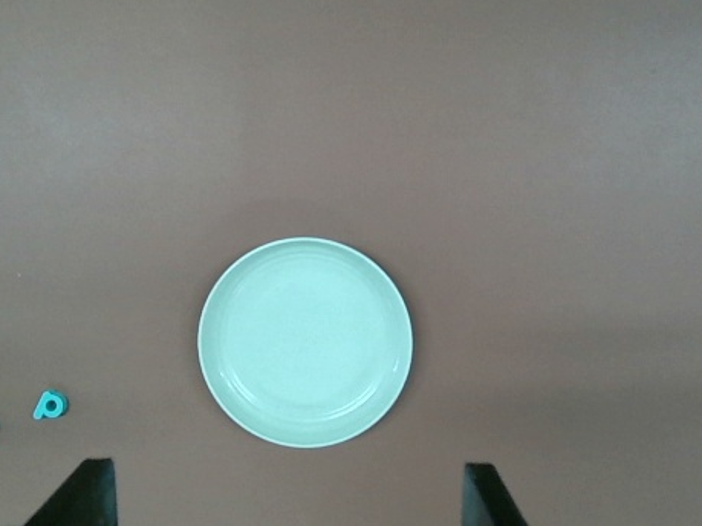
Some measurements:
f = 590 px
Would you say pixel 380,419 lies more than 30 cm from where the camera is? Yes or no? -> yes
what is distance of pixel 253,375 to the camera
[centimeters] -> Close to 56.6 cm.
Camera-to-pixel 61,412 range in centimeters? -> Estimated at 57.7 cm.
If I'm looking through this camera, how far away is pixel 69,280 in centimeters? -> Approximately 56.8 cm.
